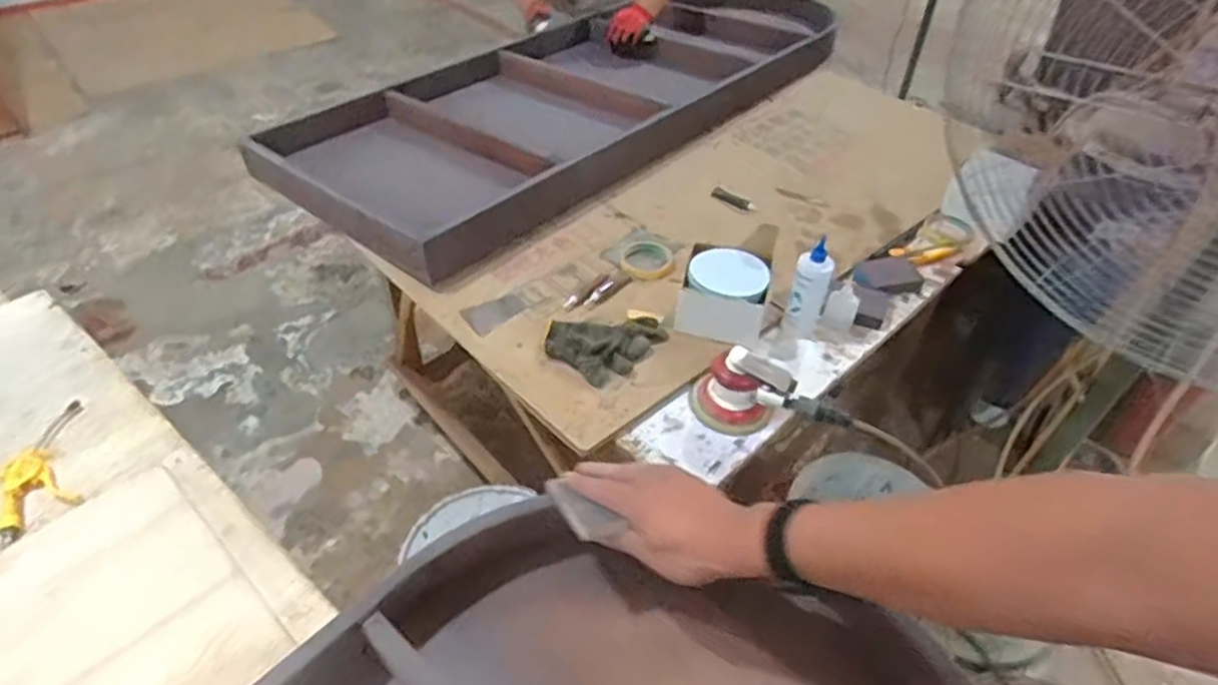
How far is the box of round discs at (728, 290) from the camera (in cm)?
113.7
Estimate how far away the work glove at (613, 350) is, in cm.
110.0
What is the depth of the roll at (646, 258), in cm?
124.7
